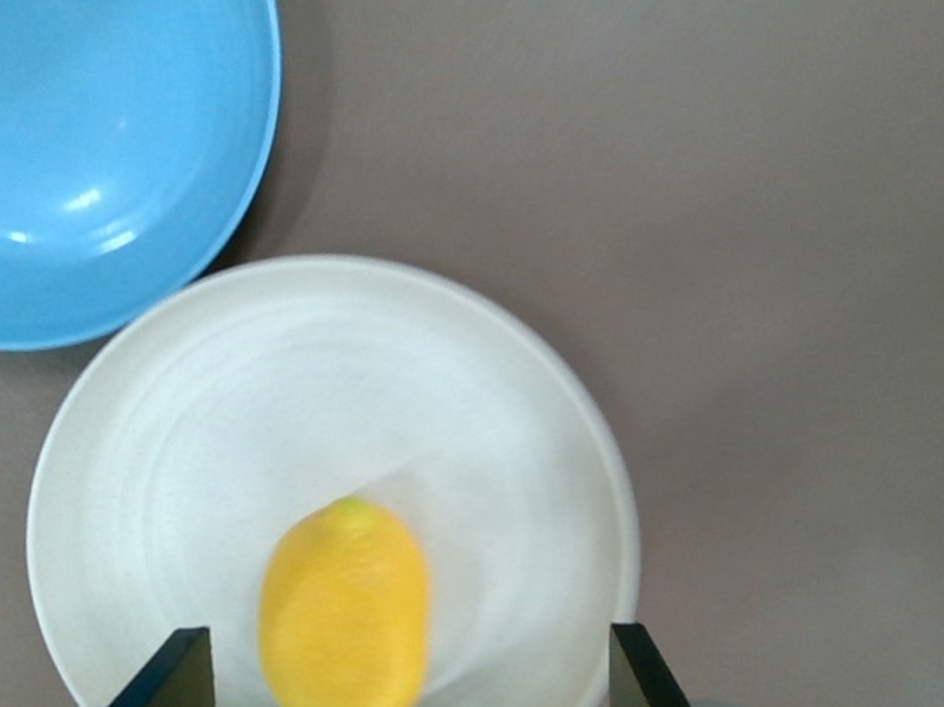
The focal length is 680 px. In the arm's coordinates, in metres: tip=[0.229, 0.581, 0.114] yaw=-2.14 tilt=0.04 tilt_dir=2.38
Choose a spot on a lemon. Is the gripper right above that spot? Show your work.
Lemon: pixel (343, 587)
Where the gripper would land: (426, 508)
Gap right in the picture ~ -0.025 m
Gap up in the picture ~ -0.013 m
Picture right, in the arm's axes = (cos(yaw), sin(yaw)) = (cos(-2.14), sin(-2.14)) = (-0.539, -0.842)
Picture up, in the arm's axes = (-sin(yaw), cos(yaw)) = (0.842, -0.539)
Move = gap right * picture right + gap up * picture up = -0.025 * (-0.539, -0.842) + (-0.013) * (0.842, -0.539) = (0.003, 0.028) m
Target = tip + move = (0.229, 0.581) + (0.003, 0.028) = (0.232, 0.609) m
Distance to move = sqrt(0.003**2 + 0.028**2) = 0.028 m
Lined up (within 0.02 m)? 0.028 >= 0.02, so no
